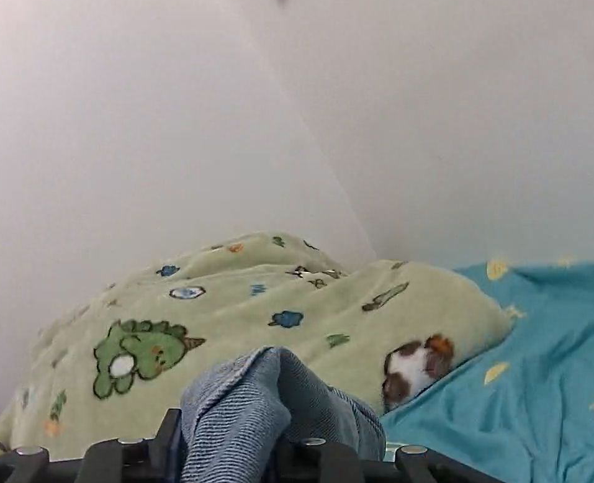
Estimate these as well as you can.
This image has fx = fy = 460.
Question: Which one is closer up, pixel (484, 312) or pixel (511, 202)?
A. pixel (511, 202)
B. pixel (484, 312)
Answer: B.

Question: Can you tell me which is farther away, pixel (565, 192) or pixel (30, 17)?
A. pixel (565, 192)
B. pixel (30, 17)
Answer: B.

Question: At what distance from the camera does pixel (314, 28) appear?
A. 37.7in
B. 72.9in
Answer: A.

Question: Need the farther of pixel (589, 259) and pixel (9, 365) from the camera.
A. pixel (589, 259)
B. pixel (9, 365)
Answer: B.

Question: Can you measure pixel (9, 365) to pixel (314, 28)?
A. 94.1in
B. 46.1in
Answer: B.

